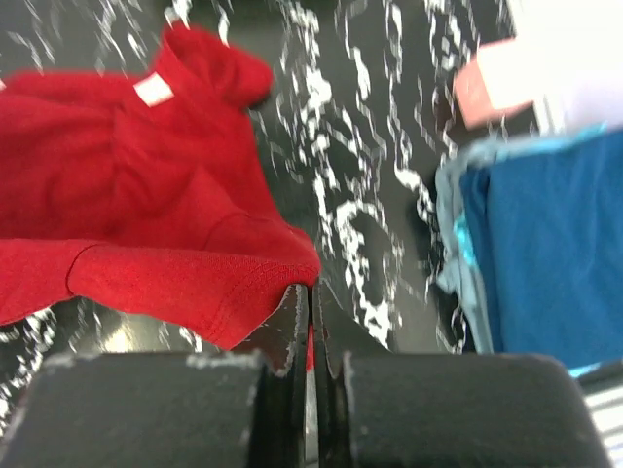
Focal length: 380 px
**Question:** Judging from the image, how far is the spot at pixel <447, 395> from the spot at pixel <504, 248>? In m, please. No need to be exact.
**Answer:** Around 0.34 m.

**Question:** How do the spot at pixel <589, 160> and the spot at pixel <588, 58> compare, which is closer to the camera?
**Answer:** The spot at pixel <589, 160>.

**Question:** Between the spot at pixel <147, 106> and the spot at pixel <588, 58>, what's the distance? In m, please. No need to be exact.
**Answer:** Around 0.52 m.

